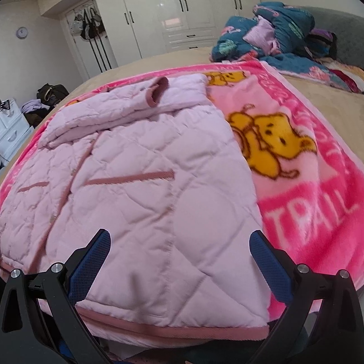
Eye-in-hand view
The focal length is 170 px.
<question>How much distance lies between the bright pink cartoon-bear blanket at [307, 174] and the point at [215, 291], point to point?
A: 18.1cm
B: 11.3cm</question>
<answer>A</answer>
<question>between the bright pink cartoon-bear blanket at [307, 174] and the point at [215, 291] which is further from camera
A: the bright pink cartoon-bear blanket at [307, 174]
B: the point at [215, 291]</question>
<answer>A</answer>
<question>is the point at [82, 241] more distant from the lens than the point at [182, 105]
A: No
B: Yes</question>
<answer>A</answer>
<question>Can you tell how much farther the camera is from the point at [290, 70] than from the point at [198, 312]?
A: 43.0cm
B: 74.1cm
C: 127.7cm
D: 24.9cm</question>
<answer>A</answer>
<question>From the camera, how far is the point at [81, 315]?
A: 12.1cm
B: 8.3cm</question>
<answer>A</answer>
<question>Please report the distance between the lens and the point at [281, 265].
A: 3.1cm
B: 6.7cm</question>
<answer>B</answer>
